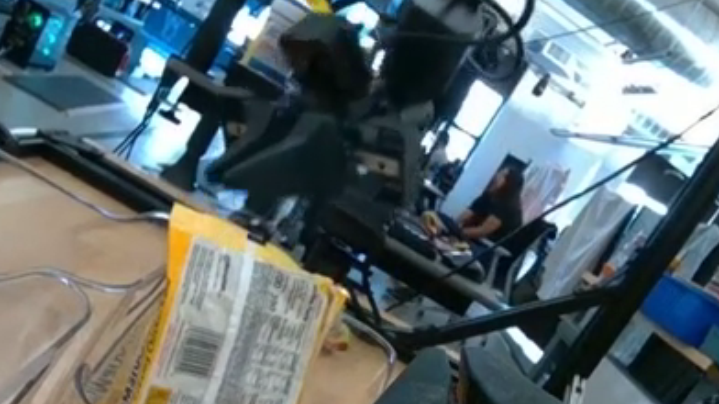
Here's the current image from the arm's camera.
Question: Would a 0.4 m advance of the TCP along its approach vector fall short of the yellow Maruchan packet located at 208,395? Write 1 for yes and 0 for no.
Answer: 0

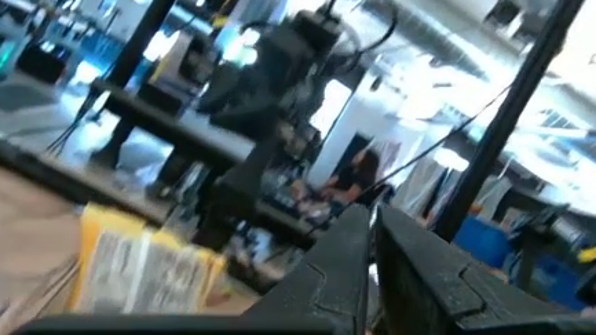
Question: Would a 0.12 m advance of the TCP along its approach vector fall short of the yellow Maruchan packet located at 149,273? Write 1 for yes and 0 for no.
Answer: 1

